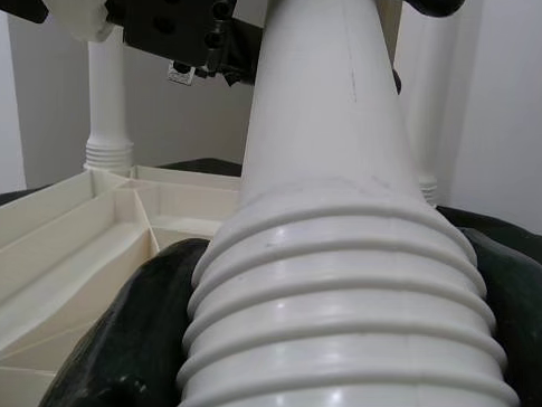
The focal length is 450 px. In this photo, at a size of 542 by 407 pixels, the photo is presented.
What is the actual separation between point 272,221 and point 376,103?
36 mm

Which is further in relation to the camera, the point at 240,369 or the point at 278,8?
the point at 278,8

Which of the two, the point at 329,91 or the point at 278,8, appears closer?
the point at 329,91

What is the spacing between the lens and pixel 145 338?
61mm

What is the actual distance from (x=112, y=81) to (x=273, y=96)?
452mm

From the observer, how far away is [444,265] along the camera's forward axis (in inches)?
2.36

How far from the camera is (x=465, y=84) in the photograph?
49.0 cm

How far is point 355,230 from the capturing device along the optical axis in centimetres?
5.8

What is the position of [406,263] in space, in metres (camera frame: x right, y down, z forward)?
(0.017, 0.008, 0.057)

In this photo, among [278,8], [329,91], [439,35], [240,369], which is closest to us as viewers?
[240,369]

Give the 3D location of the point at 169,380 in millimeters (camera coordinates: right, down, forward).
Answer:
(-14, 24, 60)

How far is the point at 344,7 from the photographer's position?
0.109 meters

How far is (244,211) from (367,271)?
0.021 metres

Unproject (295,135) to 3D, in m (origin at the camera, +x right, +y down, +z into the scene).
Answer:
(0.004, -0.011, 0.075)

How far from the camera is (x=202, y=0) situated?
0.116 meters

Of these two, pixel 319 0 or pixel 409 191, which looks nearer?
pixel 409 191

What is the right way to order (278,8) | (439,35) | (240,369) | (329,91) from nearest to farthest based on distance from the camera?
(240,369)
(329,91)
(278,8)
(439,35)

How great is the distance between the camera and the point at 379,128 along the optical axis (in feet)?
0.255

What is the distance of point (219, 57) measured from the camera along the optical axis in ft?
0.429

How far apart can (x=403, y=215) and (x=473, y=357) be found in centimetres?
2.0

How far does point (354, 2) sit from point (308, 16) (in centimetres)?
1.3

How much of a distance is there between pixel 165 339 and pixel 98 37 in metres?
0.109

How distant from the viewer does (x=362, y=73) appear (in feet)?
0.295
